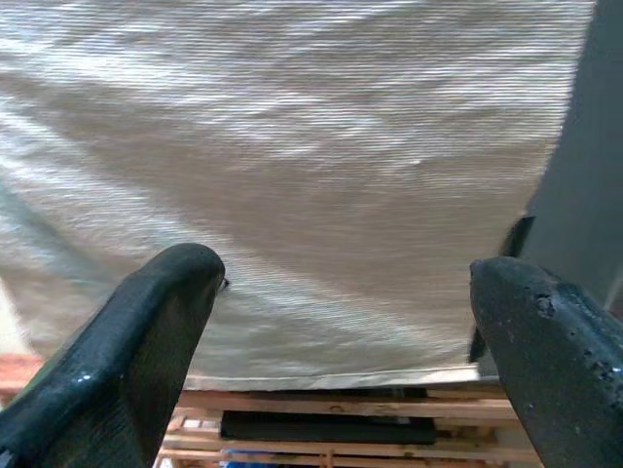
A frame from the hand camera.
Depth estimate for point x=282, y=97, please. 18.6cm.
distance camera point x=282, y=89 18.4cm.
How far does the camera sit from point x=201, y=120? 19.2cm.
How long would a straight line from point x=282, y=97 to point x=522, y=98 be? 11.3cm.
